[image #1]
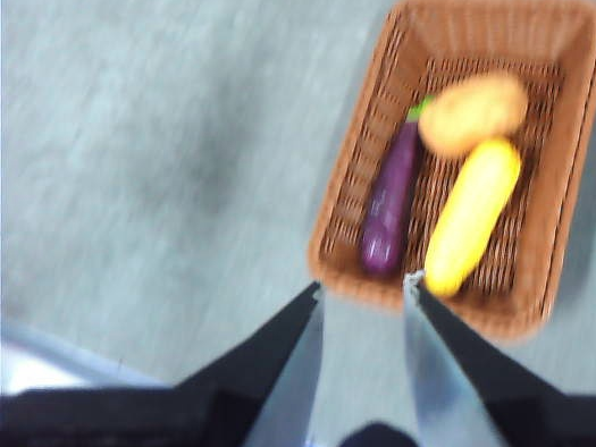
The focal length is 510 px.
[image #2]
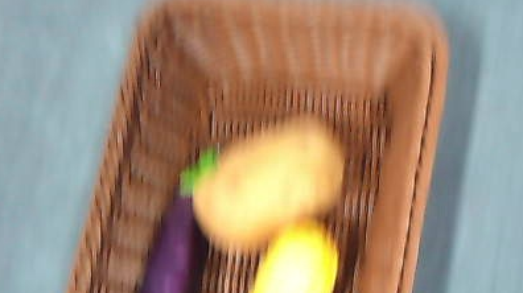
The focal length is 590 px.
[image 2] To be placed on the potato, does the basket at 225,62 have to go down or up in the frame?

down

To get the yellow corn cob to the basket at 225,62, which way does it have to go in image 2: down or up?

up

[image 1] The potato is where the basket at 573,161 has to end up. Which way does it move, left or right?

left

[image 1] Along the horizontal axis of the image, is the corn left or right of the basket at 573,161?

left

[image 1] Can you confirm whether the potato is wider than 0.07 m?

No.

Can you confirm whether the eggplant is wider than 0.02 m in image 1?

Yes.

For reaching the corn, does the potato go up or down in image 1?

down

